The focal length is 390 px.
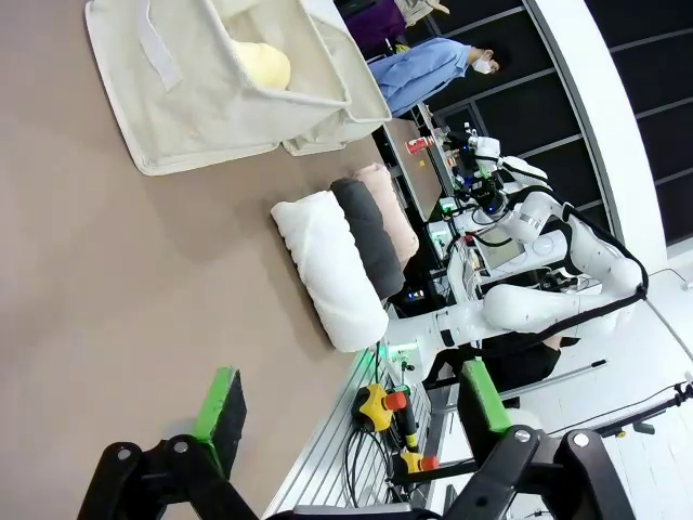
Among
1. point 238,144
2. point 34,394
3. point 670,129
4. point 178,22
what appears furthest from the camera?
point 670,129

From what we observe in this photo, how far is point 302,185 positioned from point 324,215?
15.4 cm

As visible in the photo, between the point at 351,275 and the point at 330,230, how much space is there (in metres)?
0.063

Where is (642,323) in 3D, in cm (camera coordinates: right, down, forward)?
(299.0, 57.9, 313.3)

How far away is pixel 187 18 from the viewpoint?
252 mm

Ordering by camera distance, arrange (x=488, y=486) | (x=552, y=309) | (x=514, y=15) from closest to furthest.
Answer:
(x=488, y=486) → (x=552, y=309) → (x=514, y=15)

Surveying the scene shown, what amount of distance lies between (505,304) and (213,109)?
2.637ft

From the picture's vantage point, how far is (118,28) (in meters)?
0.271

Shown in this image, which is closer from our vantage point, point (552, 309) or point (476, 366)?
point (476, 366)

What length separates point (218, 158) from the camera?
41.9 cm

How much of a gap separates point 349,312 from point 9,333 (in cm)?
37.3

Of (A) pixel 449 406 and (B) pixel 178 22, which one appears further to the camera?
(A) pixel 449 406

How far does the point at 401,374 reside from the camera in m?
1.006

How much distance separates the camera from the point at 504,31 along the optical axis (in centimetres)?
376.8

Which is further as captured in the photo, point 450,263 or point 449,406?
point 450,263

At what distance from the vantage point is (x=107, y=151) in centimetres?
28.4

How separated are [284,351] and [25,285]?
28.5 centimetres

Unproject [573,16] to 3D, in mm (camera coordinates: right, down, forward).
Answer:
(2502, -2742, 3175)

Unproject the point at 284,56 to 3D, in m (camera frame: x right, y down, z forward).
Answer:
(-0.088, -0.297, 0.500)

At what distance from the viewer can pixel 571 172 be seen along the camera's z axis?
3.853 meters

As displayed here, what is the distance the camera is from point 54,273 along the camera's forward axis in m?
0.216

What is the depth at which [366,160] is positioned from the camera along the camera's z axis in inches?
38.32

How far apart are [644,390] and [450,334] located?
2.805 metres
